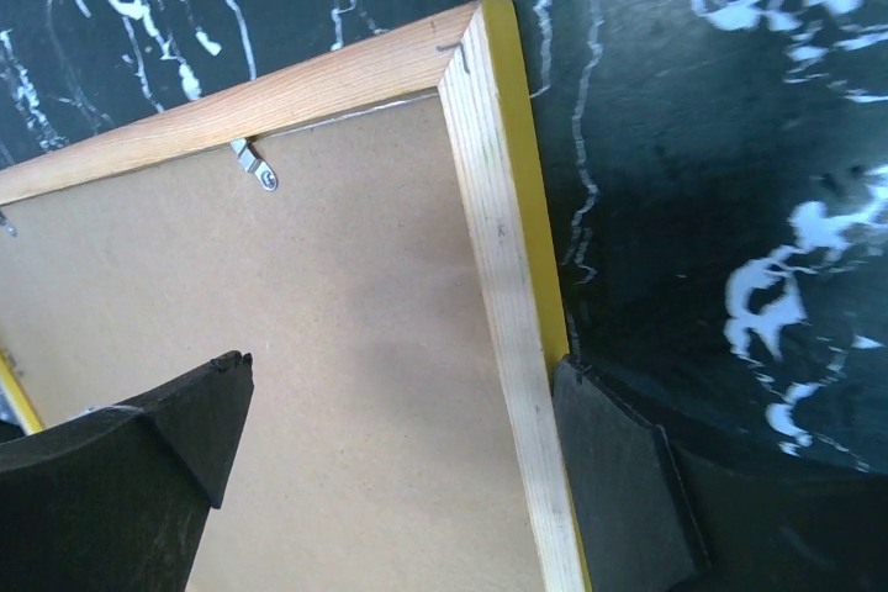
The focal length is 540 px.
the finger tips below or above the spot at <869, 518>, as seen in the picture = above
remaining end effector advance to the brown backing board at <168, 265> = 0.087 m
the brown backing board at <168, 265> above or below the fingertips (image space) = above
